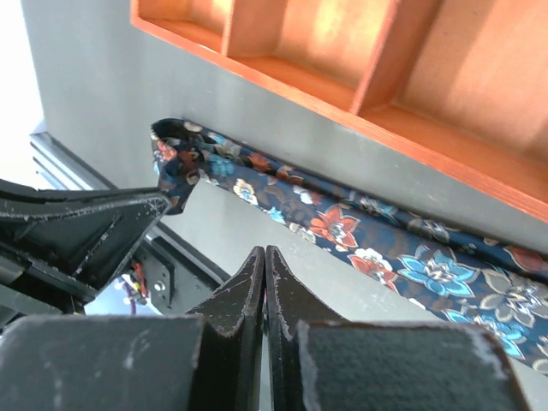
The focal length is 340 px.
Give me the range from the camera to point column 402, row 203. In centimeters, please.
19.9
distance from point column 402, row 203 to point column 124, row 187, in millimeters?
345
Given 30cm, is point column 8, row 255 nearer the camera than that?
yes
